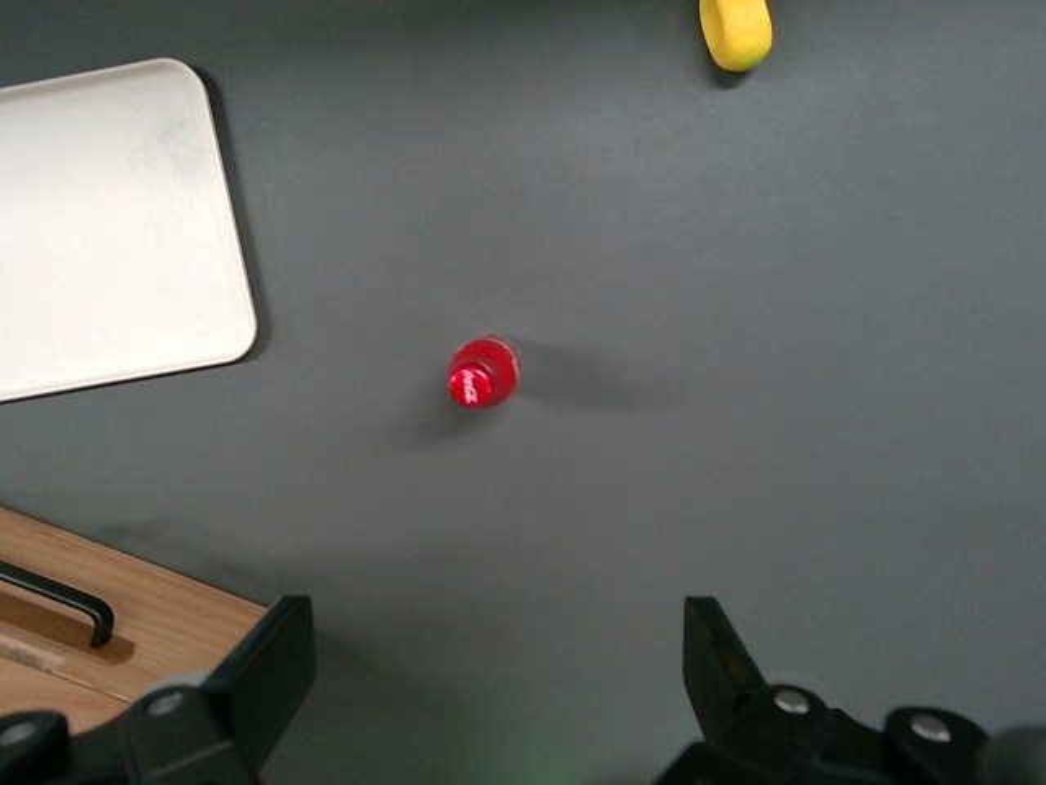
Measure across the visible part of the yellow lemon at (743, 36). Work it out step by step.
Real span ~ 5.3 cm
Opposite edges: (703, 36), (772, 36)
Span in pixels = 772 - 703 = 69 px
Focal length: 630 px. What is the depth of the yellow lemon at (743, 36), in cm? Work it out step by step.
Distance = focal length * real span / span in pixels = 630 * 5.3 / 69 = 48.4 cm
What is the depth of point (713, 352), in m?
0.577
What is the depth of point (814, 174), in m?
0.554
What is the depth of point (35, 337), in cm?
59.1
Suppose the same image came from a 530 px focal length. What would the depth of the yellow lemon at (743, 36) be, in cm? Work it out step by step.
Distance = focal length * real span / span in pixels = 530 * 5.3 / 69 = 40.7 cm
